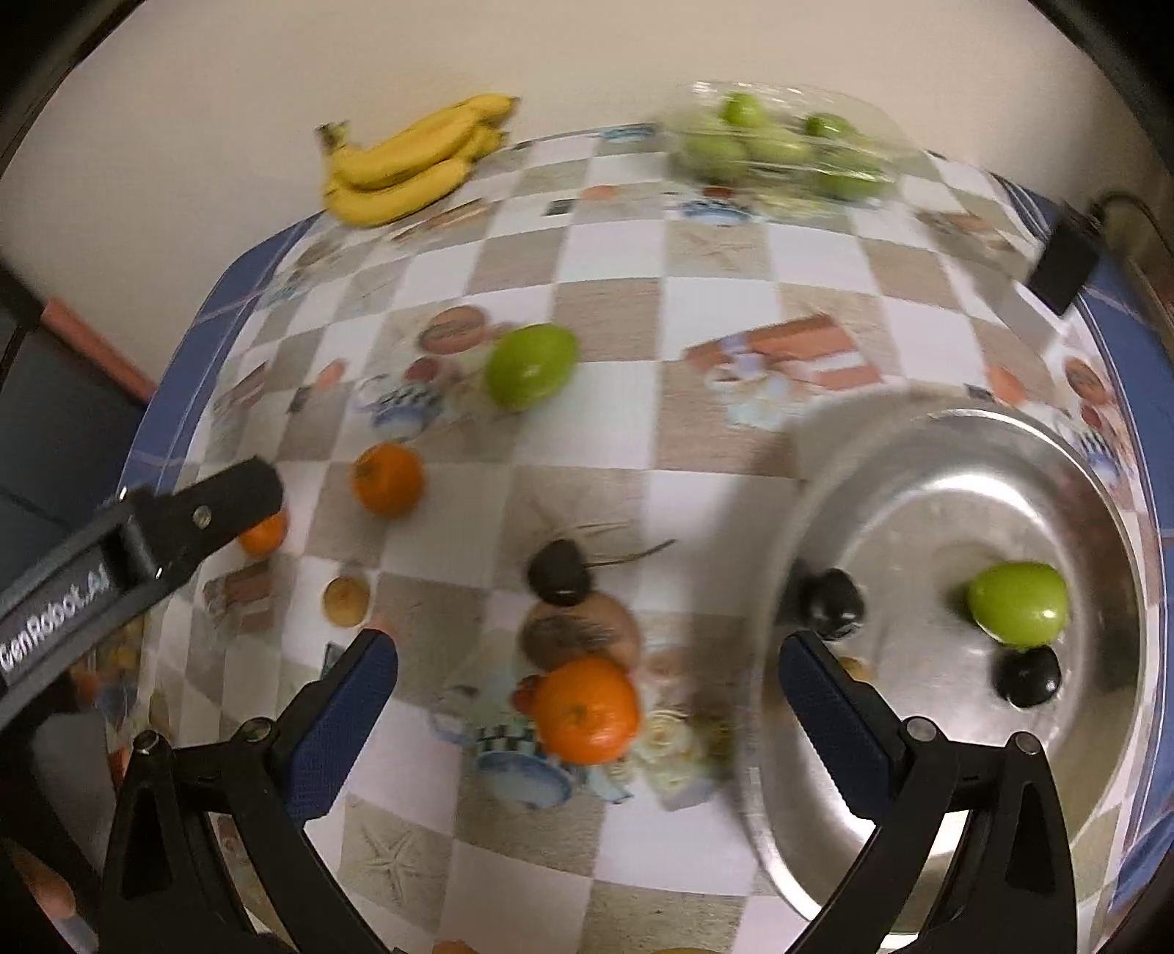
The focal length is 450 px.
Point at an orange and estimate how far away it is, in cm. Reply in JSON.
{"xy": [585, 708], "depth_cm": 14.1}
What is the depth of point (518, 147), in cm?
35.5
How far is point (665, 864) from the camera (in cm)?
13.9
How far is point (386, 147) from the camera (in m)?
0.306
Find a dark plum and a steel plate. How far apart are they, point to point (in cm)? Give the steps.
Dark plum: pixel (558, 572), depth ≈ 17.6 cm
Steel plate: pixel (917, 469), depth ≈ 15.8 cm
Gap across the image ≈ 16.1 cm
Depth gap = 17.6 - 15.8 = 1.8 cm
Total distance = sqrt(gap across the image^2 + depth gap^2) = sqrt(16.1^2 + 1.8^2) = 16.2 cm
